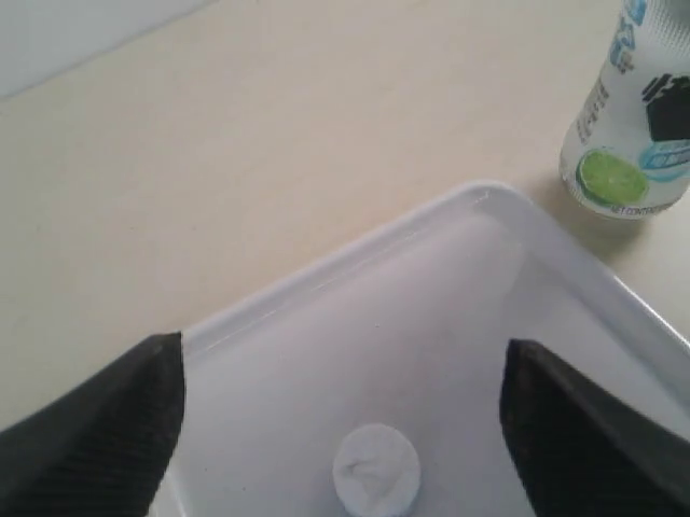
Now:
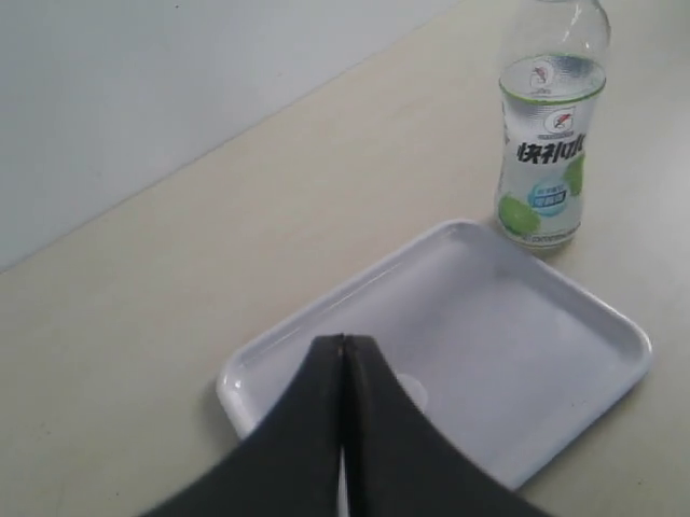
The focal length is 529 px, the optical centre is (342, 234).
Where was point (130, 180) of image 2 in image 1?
[33, 51]
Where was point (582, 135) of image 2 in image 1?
out of view
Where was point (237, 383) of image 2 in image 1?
hidden
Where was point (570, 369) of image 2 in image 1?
hidden
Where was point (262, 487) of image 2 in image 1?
on the gripper
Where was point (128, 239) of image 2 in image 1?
[24, 138]
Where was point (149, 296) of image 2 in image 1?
[41, 230]
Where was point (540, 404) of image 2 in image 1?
hidden
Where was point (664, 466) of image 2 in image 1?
out of view
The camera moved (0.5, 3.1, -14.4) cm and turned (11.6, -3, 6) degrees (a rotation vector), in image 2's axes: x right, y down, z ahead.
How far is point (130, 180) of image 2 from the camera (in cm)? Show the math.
In image 1: (33, 51)
Lens distortion: small
With the camera's turn undone = (33, 51) rotated by (-11.6, 3, -6) degrees = (70, 197)
Disparity in x = 70 - 130 = -60 px
Pixels from centre = 70 - 342 = -272 px
Depth = (focal length * move right - pixels from centre * move ahead) / disparity = (529 * 0.5 - (-272) * (-14.4)) / (-60) = (264.5 - 3916.8) / (-60) = -3652.3 / (-60) = 60.9 cm
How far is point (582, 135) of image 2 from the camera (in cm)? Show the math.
In image 1: out of view, so can't triangulate
Estimated depth ≈ 36.9 cm
